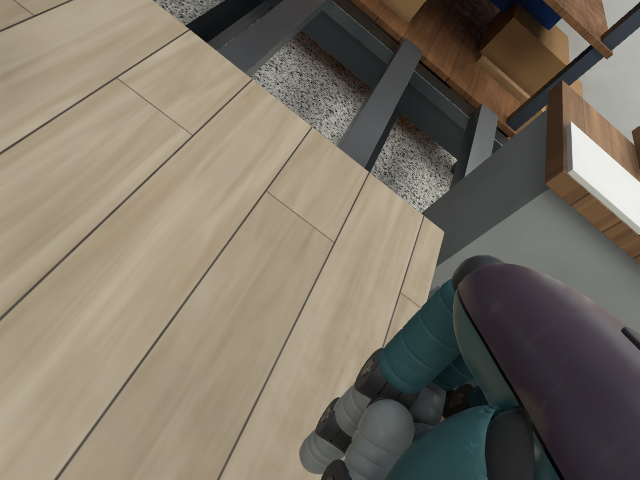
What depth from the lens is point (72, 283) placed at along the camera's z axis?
57.6 cm

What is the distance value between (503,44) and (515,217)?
1658mm

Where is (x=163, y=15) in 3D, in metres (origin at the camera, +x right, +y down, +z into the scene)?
(-0.277, -0.398, 0.906)

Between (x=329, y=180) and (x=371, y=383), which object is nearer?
(x=371, y=383)

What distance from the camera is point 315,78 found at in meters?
2.45

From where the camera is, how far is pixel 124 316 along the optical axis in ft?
1.93

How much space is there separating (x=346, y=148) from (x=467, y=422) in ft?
4.95

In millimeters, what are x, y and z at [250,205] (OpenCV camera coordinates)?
(-106, -53, 781)

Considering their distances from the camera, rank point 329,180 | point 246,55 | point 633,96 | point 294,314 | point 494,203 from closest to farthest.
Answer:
point 294,314
point 329,180
point 494,203
point 246,55
point 633,96

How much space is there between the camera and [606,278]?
1.26m

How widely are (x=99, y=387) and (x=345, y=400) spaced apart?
45.2 centimetres

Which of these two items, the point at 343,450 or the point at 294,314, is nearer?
the point at 343,450

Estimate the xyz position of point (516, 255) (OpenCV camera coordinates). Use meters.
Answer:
(0.503, 0.040, 1.307)

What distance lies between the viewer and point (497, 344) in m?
0.10

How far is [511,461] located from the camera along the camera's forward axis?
86 mm

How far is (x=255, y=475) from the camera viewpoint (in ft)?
1.88

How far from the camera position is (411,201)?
2.34 meters

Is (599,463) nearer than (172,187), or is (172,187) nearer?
(599,463)

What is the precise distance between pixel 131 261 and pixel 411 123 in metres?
2.30

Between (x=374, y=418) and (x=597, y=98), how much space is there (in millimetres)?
4322

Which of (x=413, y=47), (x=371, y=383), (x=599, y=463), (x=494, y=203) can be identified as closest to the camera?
(x=599, y=463)

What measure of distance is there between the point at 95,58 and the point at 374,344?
1.971 feet

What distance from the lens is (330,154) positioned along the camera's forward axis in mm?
954
